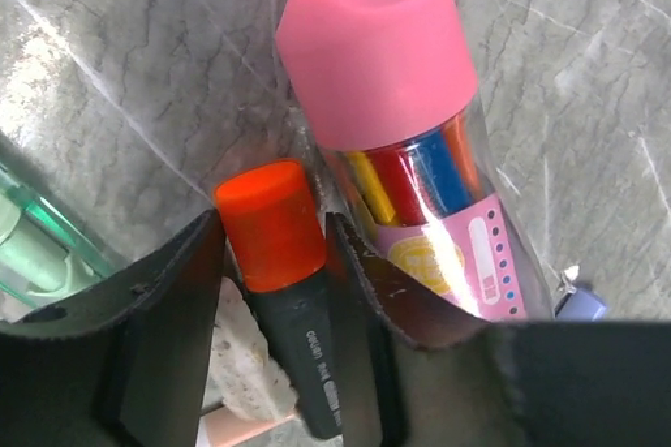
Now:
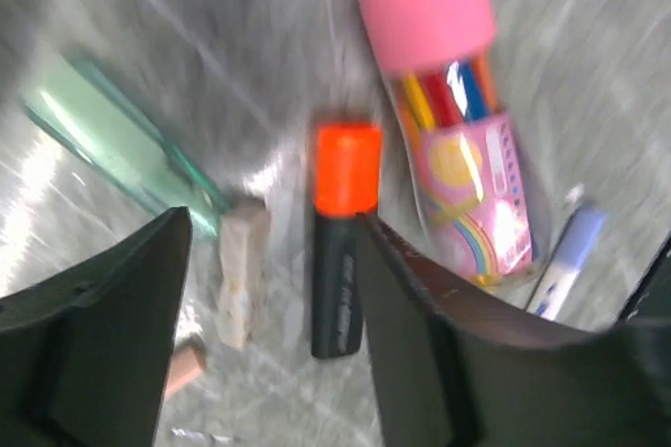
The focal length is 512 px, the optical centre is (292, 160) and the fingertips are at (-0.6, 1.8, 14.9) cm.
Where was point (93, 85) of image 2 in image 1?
out of view
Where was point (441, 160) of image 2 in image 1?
[407, 263]
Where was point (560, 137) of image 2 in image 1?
[564, 205]
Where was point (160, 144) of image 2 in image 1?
[15, 196]
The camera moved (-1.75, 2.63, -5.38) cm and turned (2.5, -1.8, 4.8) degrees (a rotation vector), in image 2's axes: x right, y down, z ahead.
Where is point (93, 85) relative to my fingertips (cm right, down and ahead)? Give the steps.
Match in image 1: out of view, so can't triangulate
Estimated depth: about 16.9 cm
Right of the camera = (x - centre x) * depth / focal length = (93 - 292) * 16.9 / 512 = -6.6 cm
Down from the camera = (y - centre y) * depth / focal length = (85 - 160) * 16.9 / 512 = -2.5 cm
From the fingertips = (right, down, depth) - fingertips = (-6.6, -2.5, 16.9) - (-0.6, 1.8, 14.9) = (-6.0, -4.3, 2.0) cm
Is that point where the fingertips would close? no
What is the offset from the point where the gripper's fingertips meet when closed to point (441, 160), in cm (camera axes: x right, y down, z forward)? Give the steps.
Match in image 1: (407, 263)
Lens distortion: small
Without the rotation = (407, 263) rotated by (-2.5, 1.8, -4.8) degrees = (435, 276)
Disparity in y = 276 - 160 = 116 px
Pixels from centre = 276 - 160 = 116 px
Depth = (focal length * move down - pixels from centre * move ahead) / disparity = (512 * 2.63 - 116 * (-5.38)) / 116 = (1346.56 - (-624.08)) / 116 = 1970.64 / 116 = 17.0 cm
Right of the camera = (x - centre x) * depth / focal length = (441 - 292) * 17.0 / 512 = 4.9 cm
Down from the camera = (y - centre y) * depth / focal length = (160 - 160) * 17.0 / 512 = 0.0 cm
From the fingertips = (right, down, depth) - fingertips = (4.9, 0.0, 17.0) - (-0.6, 1.8, 14.9) = (5.5, -1.8, 2.1) cm
Is that point where the fingertips would close? no
